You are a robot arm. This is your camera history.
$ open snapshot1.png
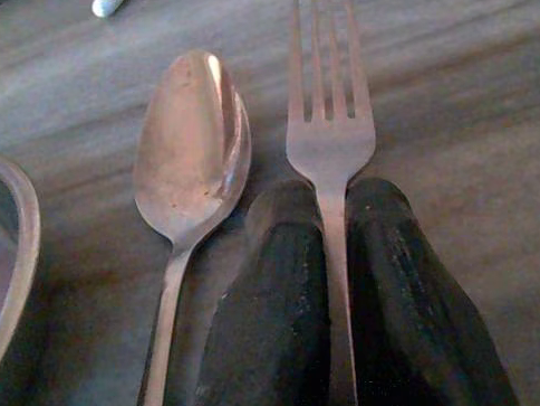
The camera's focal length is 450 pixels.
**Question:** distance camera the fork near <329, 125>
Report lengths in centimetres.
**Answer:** About 13.4 cm

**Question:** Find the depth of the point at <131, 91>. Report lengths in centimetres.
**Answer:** About 19.4 cm

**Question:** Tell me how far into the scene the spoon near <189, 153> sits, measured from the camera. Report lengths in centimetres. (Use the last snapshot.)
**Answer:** About 13.8 cm

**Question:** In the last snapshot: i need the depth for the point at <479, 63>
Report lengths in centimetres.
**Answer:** About 13.3 cm

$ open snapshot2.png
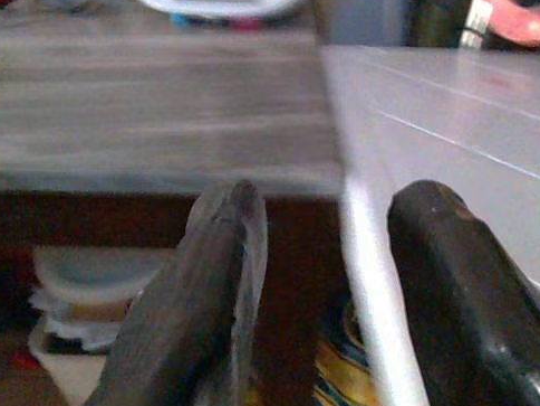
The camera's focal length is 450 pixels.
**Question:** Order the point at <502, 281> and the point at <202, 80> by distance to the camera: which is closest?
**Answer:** The point at <502, 281>

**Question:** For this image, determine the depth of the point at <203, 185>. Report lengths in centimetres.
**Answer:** About 30.0 cm

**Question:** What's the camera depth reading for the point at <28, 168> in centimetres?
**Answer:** About 31.9 cm

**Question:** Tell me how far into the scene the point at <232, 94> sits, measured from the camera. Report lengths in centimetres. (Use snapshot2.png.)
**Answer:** About 42.6 cm

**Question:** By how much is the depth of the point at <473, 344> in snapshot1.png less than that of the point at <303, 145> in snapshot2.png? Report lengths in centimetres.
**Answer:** 28.1 cm

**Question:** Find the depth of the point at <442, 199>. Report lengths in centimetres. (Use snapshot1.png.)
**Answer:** About 10.9 cm

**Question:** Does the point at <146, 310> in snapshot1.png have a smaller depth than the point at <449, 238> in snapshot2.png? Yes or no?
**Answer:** No

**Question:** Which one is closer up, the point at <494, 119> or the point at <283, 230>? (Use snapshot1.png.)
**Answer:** The point at <283, 230>

